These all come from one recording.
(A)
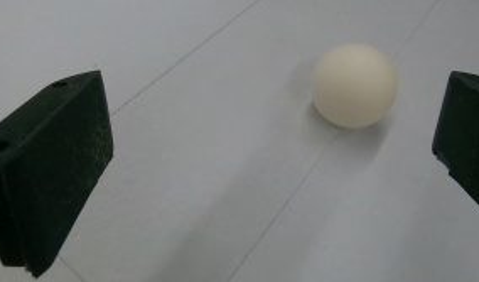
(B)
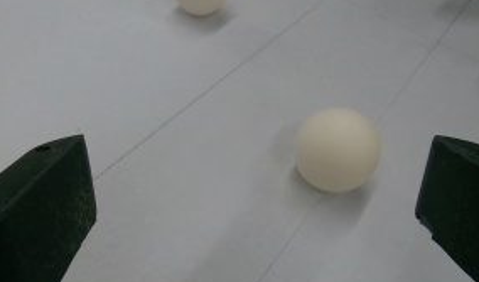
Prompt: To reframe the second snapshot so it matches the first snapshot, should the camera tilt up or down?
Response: down

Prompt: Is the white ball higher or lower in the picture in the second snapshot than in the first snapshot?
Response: lower

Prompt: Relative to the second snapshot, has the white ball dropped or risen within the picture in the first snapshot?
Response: risen

